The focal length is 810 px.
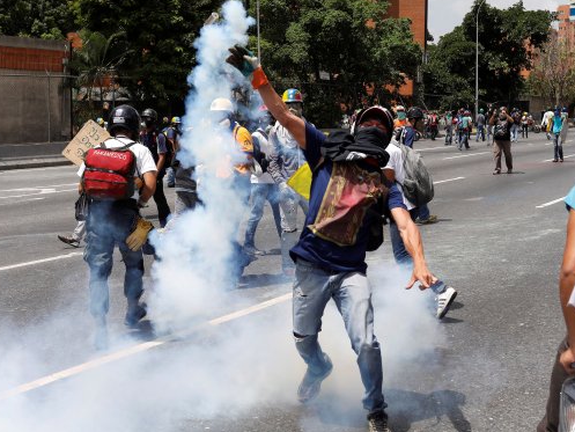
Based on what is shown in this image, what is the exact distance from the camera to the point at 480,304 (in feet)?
22.2

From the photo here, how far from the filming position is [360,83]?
4278cm

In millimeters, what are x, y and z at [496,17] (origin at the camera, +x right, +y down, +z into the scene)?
(16206, -15311, 62547)

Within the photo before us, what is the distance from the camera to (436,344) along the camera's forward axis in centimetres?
562

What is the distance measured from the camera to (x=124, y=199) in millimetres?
5646

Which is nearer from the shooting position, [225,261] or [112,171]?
[112,171]

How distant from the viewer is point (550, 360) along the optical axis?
523cm

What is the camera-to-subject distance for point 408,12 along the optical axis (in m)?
65.2

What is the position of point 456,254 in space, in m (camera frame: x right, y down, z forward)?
(1.89, 0.43, 9.05)

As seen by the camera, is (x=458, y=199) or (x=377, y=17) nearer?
(x=458, y=199)

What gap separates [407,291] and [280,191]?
95.8 inches

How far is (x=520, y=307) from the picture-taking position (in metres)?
6.61

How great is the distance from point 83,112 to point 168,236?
26.4 meters

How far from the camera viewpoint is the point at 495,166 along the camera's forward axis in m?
19.9

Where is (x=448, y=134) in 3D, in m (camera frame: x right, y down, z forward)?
(7.63, -3.84, 38.37)

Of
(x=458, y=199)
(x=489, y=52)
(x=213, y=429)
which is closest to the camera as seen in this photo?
(x=213, y=429)

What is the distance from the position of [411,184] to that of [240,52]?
3.84 meters

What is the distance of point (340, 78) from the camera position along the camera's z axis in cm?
4206

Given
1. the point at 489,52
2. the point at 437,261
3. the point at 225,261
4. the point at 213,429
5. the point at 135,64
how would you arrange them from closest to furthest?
the point at 213,429
the point at 225,261
the point at 437,261
the point at 135,64
the point at 489,52

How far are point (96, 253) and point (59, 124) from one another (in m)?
25.6

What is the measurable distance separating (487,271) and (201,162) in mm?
3084

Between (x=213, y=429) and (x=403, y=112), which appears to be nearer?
(x=213, y=429)

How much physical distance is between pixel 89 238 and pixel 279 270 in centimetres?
304
